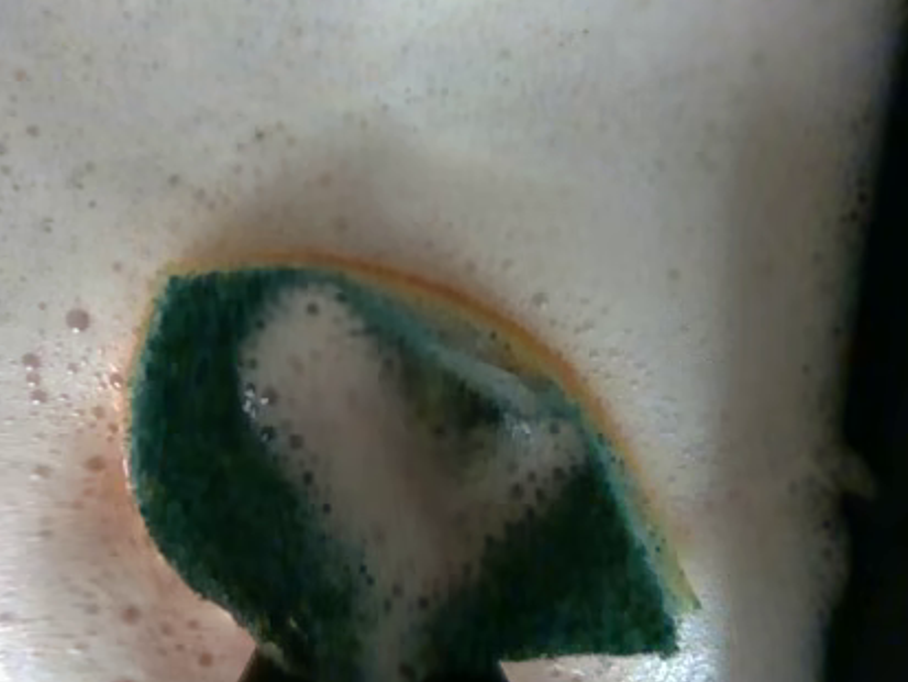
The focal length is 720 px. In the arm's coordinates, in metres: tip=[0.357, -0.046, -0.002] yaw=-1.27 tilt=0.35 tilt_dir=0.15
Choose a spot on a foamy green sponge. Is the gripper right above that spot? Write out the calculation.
Foamy green sponge: pixel (225, 469)
Where the gripper would land: (372, 591)
Offset right in the picture ≈ -0.018 m
Offset up in the picture ≈ 0.020 m
Picture right, in the arm's axes = (cos(yaw), sin(yaw)) = (cos(-1.27), sin(-1.27)) = (0.296, -0.955)
Picture up, in the arm's axes = (-sin(yaw), cos(yaw)) = (0.955, 0.296)
Move = offset right × picture right + offset up × picture up = -0.018 × (0.296, -0.955) + 0.020 × (0.955, 0.296) = (0.014, 0.023) m
New position = tip + move = (0.357, -0.046) + (0.014, 0.023) = (0.371, -0.023) m
Distance to move = √(0.014² + 0.023²) = 0.027 m
Lined up (within 0.02 m)? 0.027 ≥ 0.02, so no
